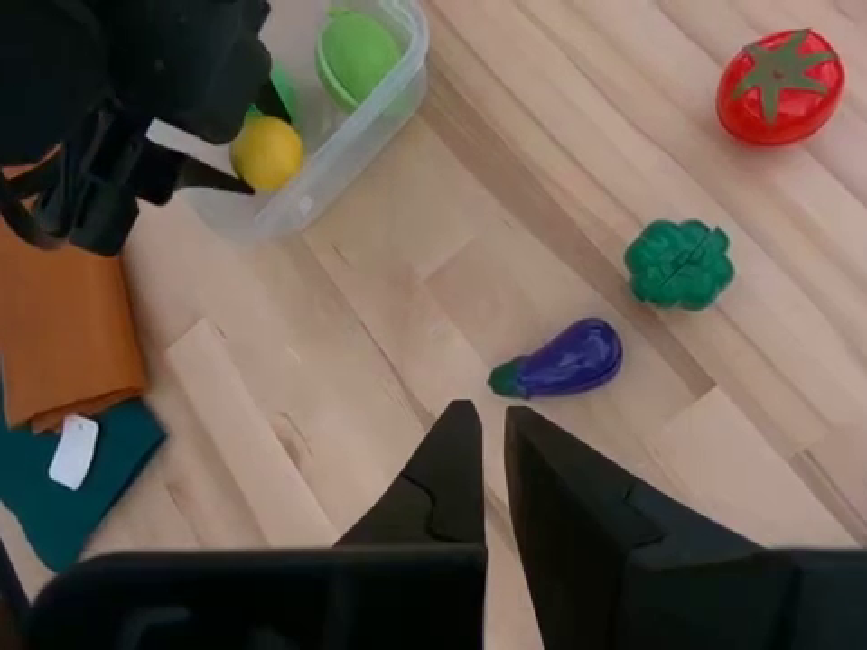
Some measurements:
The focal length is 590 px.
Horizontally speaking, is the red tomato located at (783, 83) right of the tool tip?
Yes
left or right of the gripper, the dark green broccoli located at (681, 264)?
Right
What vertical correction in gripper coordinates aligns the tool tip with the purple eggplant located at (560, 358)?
0.066 meters down
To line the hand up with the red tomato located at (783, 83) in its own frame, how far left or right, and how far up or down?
0.159 meters right, 0.069 meters up
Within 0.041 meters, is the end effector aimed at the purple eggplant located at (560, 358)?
No
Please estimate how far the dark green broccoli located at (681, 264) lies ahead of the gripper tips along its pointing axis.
0.174 meters
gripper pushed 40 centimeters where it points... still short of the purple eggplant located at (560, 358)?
No
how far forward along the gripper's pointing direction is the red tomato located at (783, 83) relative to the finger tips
0.205 meters
